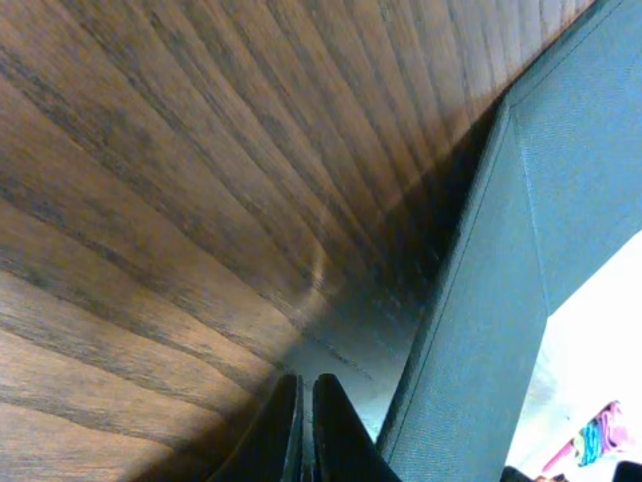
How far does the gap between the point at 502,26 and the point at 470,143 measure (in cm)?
3.0

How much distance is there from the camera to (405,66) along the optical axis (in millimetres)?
89

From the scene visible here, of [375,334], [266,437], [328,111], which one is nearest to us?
[266,437]

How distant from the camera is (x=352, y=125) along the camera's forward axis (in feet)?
0.295

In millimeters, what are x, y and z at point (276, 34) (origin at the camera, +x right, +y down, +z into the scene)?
(-7, -33, 69)

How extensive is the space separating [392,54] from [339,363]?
0.103 meters

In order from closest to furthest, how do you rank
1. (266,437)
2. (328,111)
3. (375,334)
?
(266,437), (328,111), (375,334)

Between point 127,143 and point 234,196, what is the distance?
0.075ft

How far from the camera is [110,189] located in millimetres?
68

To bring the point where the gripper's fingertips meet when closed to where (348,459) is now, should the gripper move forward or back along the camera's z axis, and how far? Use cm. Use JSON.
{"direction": "back", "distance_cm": 3.6}

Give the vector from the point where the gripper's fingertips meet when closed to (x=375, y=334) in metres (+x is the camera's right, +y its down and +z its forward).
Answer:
(0.023, -0.001, 0.058)

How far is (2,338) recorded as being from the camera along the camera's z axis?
0.072 m

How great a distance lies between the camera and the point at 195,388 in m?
0.112

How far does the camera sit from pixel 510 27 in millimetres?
100

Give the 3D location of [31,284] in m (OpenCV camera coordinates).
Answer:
(-0.048, 0.007, 0.070)

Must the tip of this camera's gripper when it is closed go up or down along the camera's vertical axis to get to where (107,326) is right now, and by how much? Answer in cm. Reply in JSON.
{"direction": "up", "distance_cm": 1.7}

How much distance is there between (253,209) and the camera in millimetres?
88

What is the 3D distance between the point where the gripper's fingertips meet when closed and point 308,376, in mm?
50

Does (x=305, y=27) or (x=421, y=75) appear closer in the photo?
(x=305, y=27)

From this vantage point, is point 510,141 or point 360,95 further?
point 510,141

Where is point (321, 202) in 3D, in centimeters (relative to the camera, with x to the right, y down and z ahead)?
(0.0, -0.9, 9.8)

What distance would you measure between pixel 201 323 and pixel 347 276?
1.66 inches

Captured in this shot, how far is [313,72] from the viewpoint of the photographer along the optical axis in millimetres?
78

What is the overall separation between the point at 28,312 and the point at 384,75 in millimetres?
79

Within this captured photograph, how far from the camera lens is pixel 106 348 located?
87 millimetres

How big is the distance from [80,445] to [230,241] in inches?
2.42

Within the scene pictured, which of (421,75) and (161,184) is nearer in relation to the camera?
(161,184)
